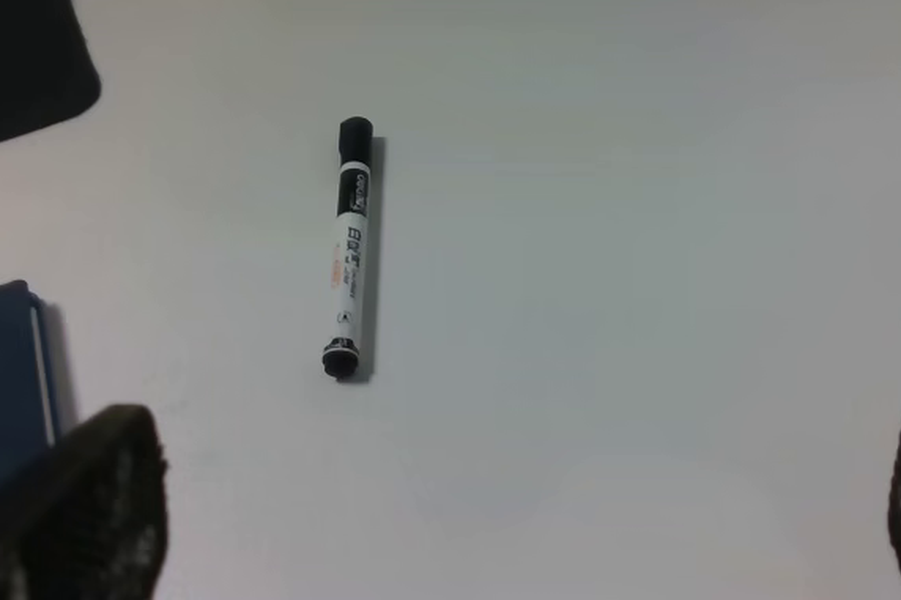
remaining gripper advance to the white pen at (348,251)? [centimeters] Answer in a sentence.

Only counting the approach direction, the white pen at (348,251) is forward of the fingertip plane by 29.5 centimeters.

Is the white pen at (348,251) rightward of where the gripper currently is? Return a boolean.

false

